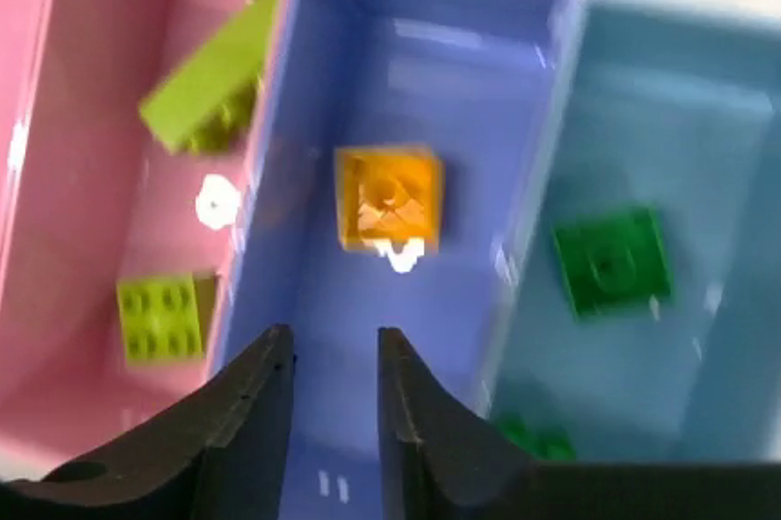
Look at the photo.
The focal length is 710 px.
(1) Gust hitting the green brick at (611,256) on its centre-facing side: would it move left or right in the photo?
Solution: Right.
(2) If the green brick at (611,256) tows the small orange-yellow lego at (390,185) behind it, which way is the pair heading in the image, right or left?
Solution: Right.
(3) Sweeping sideways from the photo's centre, which direction gets you to the light blue bin at (725,122) before you hit the edge, left or right?
Solution: Right.
(4) Would the part of the light blue bin at (725,122) survive a crop that discards the left half of the image?
Solution: Yes.
